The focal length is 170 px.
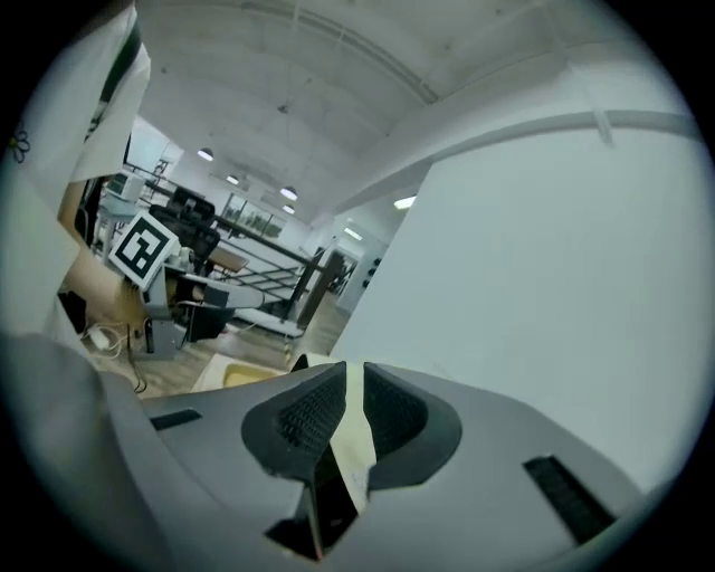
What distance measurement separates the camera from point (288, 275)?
2248 millimetres

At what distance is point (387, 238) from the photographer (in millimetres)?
4579

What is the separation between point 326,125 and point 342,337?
3.623 metres

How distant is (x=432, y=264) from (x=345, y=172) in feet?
12.788

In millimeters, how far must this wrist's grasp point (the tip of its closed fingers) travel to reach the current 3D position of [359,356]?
782

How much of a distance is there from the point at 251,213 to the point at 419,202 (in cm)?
501.4

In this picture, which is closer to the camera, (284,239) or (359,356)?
(359,356)

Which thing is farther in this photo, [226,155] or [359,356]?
[226,155]

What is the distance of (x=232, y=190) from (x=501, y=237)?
618.0 cm

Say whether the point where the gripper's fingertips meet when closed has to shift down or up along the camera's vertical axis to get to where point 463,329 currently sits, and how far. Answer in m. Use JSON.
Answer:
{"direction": "down", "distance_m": 0.099}

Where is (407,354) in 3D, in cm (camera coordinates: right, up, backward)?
(19.1, -28.1, -60.8)

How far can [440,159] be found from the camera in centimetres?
105.0

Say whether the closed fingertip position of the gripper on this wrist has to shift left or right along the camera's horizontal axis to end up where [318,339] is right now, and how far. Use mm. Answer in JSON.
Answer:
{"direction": "left", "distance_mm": 533}

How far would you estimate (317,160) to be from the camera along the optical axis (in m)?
3.402

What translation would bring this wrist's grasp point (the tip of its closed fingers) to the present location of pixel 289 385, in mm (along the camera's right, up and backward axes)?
(-28, -1, 31)

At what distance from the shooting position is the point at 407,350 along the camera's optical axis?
2.025 ft

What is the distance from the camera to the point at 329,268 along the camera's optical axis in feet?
6.964

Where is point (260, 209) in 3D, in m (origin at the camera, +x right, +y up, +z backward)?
(-2.824, 2.117, -4.321)

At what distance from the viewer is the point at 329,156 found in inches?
128.02

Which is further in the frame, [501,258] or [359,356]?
[359,356]

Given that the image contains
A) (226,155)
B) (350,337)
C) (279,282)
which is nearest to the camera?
(350,337)

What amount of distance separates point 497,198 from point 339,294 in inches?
177.23

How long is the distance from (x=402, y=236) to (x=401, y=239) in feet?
0.098

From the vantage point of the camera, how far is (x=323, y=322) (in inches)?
116.91

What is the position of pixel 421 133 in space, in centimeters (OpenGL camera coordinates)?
(67.9, 157.7, -138.6)

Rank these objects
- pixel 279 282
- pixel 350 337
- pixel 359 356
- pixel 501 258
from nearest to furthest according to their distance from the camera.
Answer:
pixel 501 258, pixel 359 356, pixel 350 337, pixel 279 282

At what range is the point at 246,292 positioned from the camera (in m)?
0.194
